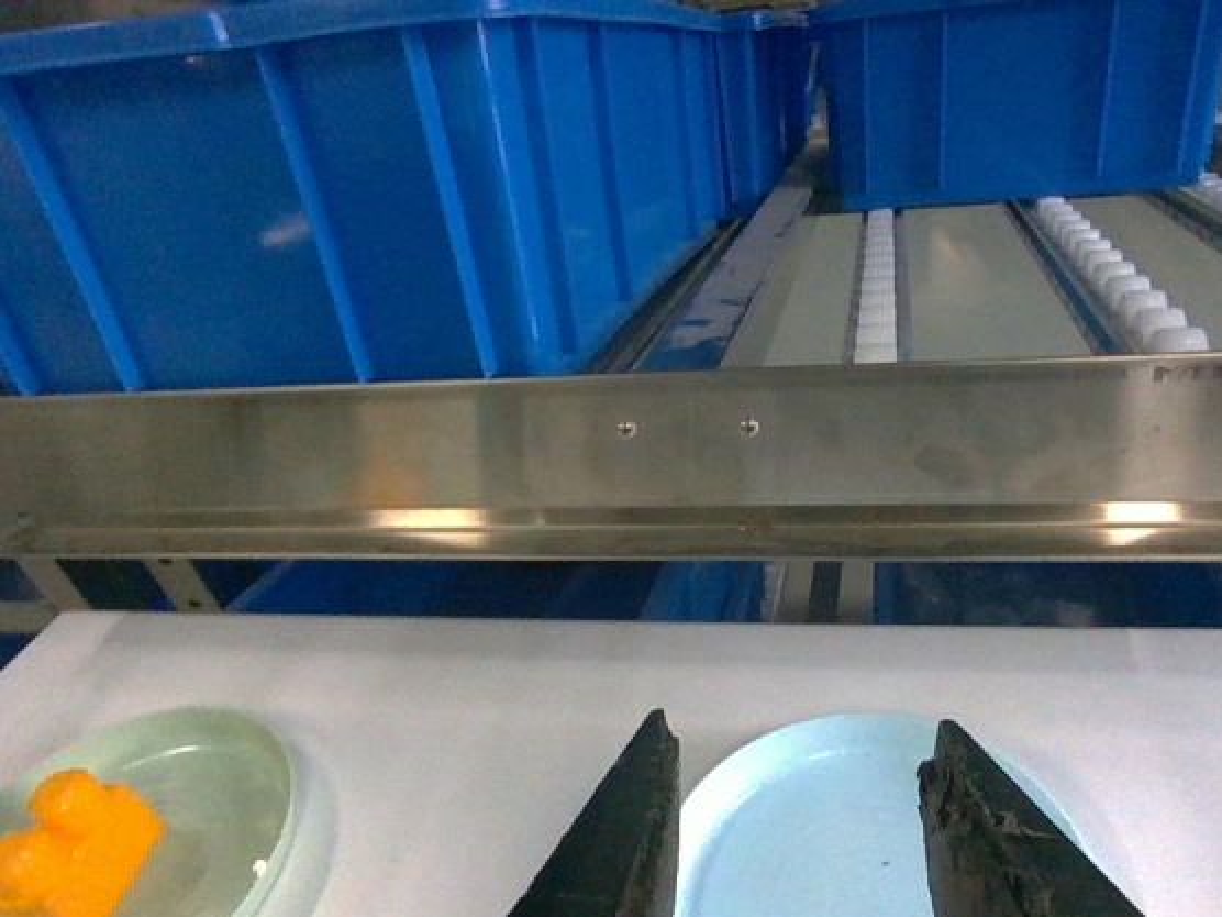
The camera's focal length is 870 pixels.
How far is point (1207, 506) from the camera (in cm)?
37.4
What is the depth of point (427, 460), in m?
0.43
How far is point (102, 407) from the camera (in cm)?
44.4
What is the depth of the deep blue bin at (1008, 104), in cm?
73.5
